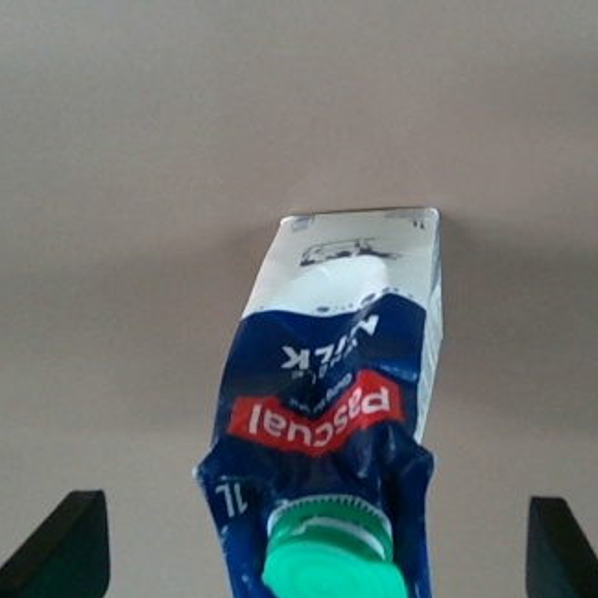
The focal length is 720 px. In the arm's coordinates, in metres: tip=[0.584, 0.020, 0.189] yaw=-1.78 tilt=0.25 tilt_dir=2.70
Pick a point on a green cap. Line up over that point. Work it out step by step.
Green cap: at (333, 573)
Spot straight below the gripper: (324, 513)
Gap right in the image ≈ 0.002 m
Gap up in the image ≈ -0.013 m
Image right, in the arm's axes = (cos(yaw), sin(yaw)) = (cos(-1.78), sin(-1.78)) = (-0.208, -0.978)
Image up, in the arm's axes = (-sin(yaw), cos(yaw)) = (0.978, -0.208)
Move = gap right × image right + gap up × image up = 0.002 × (-0.208, -0.978) + (-0.013) × (0.978, -0.208) = (-0.013, 0.001) m
New position = tip + move = (0.584, 0.020) + (-0.013, 0.001) = (0.571, 0.021) m
Length of the move = √((-0.013)² + 0.001²) = 0.013 m
Lined up before moving (within 0.02 m)? 0.013 < 0.02, so yes
